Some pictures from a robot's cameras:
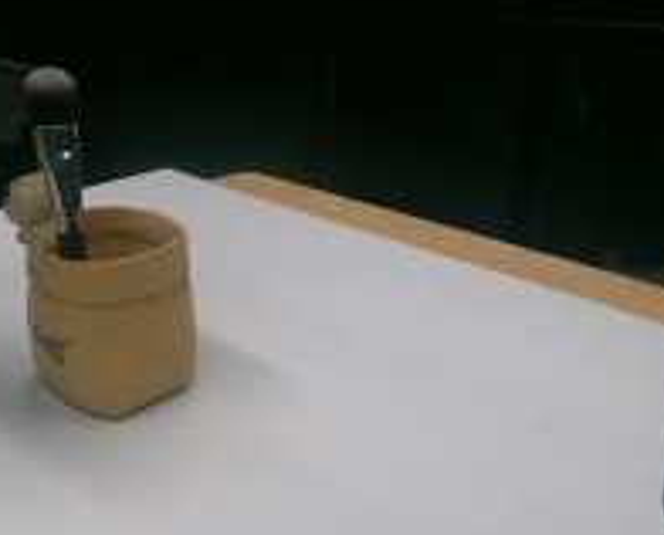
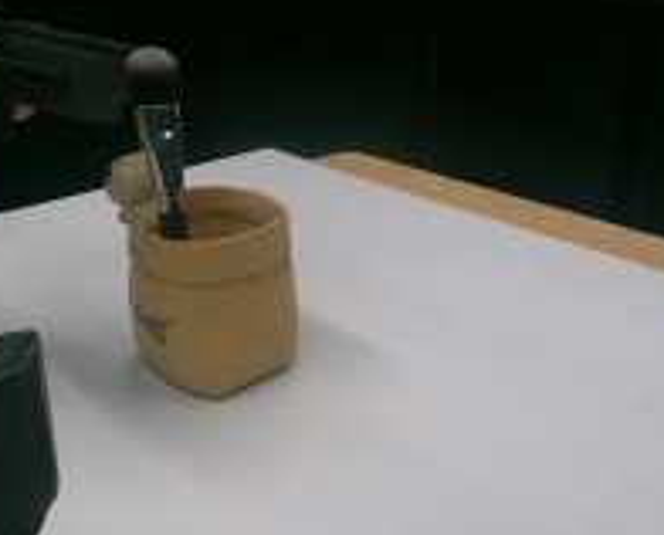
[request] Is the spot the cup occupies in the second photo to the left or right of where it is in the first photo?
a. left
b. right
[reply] b
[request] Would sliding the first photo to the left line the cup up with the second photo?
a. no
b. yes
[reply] a
